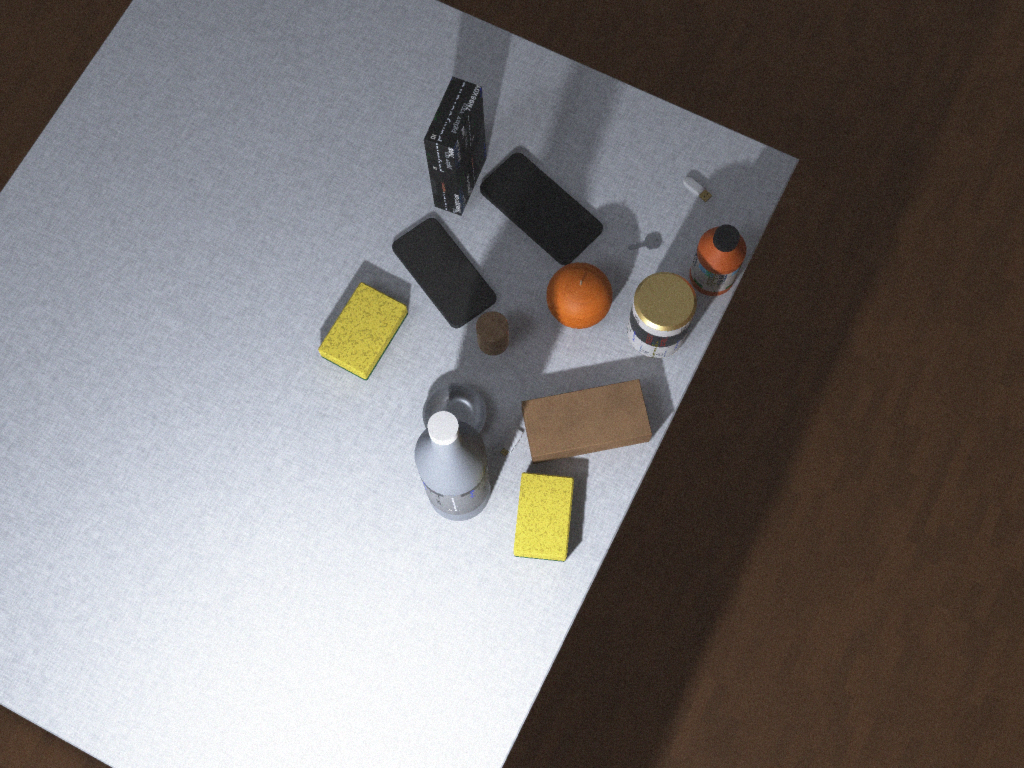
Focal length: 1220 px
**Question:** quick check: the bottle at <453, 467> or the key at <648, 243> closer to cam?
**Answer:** the bottle

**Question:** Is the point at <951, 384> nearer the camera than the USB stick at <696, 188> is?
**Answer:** no

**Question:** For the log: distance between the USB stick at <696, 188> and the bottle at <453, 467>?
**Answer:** 0.6 m

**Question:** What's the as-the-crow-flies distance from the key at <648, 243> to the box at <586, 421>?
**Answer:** 0.3 m

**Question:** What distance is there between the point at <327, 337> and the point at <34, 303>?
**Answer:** 0.4 m

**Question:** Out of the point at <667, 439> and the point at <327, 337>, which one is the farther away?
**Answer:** the point at <667, 439>

